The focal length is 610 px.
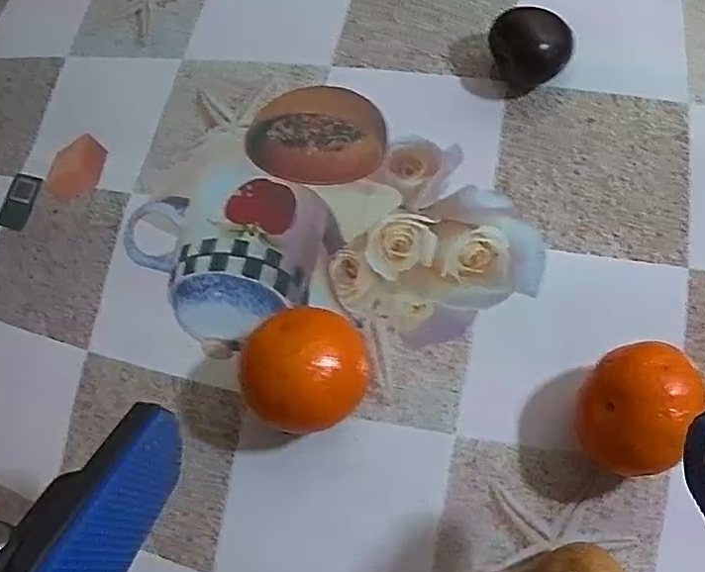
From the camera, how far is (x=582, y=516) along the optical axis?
16.2cm

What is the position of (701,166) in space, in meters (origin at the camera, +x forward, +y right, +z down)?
(0.181, 0.119, -0.039)

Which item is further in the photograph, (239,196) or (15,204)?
(15,204)

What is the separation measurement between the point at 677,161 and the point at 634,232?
0.104 ft

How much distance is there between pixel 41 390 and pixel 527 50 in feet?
0.704

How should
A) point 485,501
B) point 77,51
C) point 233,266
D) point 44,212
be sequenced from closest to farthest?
point 485,501 < point 233,266 < point 44,212 < point 77,51

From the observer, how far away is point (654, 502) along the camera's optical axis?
15.8cm

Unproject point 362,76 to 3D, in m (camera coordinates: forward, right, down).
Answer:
(0.217, 0.003, -0.077)

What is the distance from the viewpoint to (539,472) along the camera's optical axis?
0.553 feet

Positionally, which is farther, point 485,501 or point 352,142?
point 352,142

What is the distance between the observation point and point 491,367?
18.1 centimetres

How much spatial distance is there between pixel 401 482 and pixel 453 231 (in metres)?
0.081

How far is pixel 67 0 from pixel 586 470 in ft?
1.018

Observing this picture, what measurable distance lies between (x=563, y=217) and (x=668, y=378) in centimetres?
6.9

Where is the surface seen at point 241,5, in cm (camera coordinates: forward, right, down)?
(23.9, -5.1, -11.9)

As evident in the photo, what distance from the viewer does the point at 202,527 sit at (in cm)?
18.4

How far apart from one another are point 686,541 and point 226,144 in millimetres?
208

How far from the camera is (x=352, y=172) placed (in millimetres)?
207

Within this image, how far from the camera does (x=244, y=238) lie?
8.21 inches

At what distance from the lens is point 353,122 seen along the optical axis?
0.697 ft

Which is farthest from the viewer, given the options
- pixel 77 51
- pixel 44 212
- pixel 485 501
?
pixel 77 51

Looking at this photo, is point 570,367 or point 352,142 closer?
point 570,367

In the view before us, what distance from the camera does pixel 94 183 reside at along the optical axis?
23.0cm
